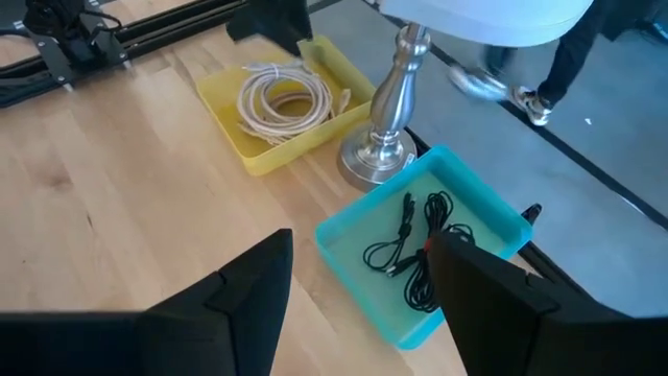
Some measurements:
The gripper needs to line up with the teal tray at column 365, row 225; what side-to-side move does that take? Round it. Right: 4 cm
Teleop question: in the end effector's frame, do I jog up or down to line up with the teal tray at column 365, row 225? Down
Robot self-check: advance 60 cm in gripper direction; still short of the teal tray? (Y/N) N
